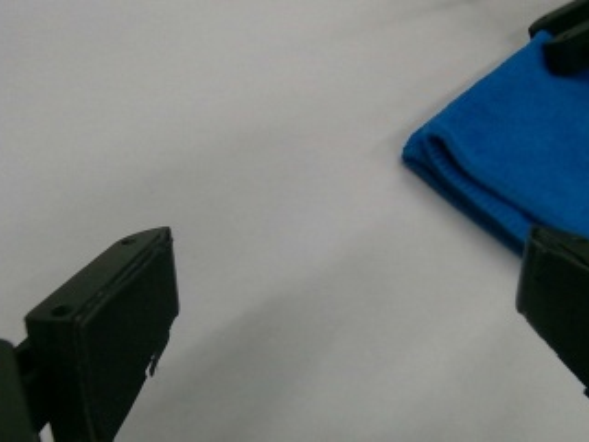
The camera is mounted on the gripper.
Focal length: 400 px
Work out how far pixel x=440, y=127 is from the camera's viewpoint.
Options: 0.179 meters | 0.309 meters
0.179 meters
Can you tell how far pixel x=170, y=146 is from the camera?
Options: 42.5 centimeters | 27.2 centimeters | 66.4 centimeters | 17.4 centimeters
17.4 centimeters
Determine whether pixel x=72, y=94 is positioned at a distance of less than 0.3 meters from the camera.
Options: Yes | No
Yes
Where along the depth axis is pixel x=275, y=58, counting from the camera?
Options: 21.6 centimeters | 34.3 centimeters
21.6 centimeters
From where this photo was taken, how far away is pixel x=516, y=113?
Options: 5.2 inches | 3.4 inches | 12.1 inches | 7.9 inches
7.9 inches
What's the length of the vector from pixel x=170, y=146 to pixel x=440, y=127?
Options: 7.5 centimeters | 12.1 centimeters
12.1 centimeters
